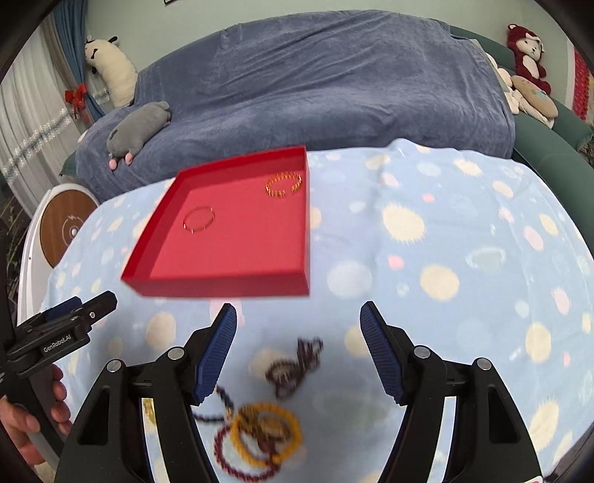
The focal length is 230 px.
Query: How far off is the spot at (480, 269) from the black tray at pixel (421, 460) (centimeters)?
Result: I don't see any black tray in this image.
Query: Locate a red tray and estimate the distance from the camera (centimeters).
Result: (223, 288), 22.8 cm
